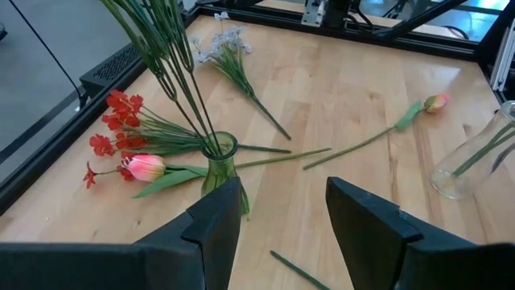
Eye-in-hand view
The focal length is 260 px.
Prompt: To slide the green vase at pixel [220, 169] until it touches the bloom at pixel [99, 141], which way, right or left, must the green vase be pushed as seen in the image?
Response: left

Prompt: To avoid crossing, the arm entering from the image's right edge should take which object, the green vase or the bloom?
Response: the green vase

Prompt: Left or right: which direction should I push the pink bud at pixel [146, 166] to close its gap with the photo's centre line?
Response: right

